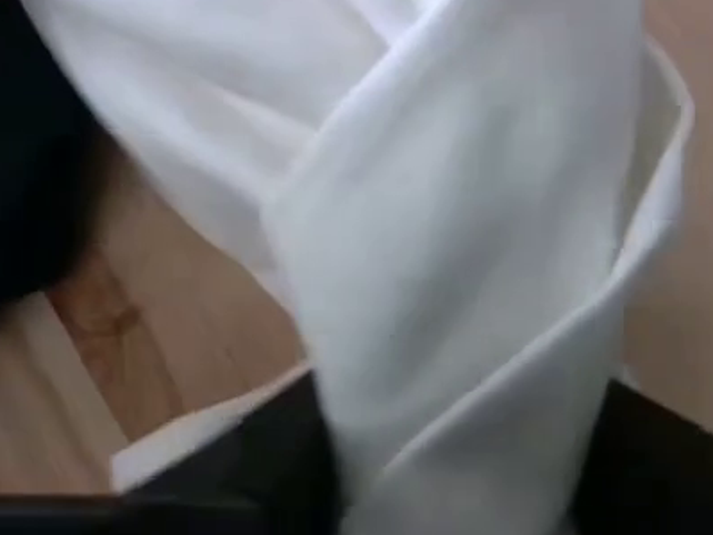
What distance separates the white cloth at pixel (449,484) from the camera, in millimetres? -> I'd say 76 millimetres.
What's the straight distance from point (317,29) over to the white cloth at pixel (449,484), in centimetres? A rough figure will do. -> 8 centimetres or so.
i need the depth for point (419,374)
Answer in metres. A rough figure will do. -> I'd estimate 0.08 metres.
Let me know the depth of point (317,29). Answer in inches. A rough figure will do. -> 4 inches, roughly.
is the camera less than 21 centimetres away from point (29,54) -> Yes.
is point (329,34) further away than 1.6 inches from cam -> Yes.
